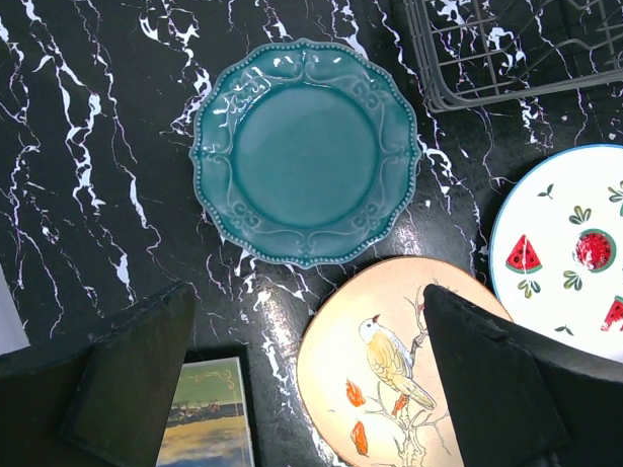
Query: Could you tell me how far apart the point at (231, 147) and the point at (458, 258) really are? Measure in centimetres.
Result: 23.9
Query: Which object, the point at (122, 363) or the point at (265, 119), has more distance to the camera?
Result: point at (265, 119)
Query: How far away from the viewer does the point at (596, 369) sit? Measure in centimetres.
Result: 7.0
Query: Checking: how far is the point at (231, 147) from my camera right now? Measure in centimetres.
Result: 36.8
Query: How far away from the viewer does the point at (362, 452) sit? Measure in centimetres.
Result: 35.4
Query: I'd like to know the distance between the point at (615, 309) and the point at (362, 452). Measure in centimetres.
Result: 27.2
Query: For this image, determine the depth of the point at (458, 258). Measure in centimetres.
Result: 37.5
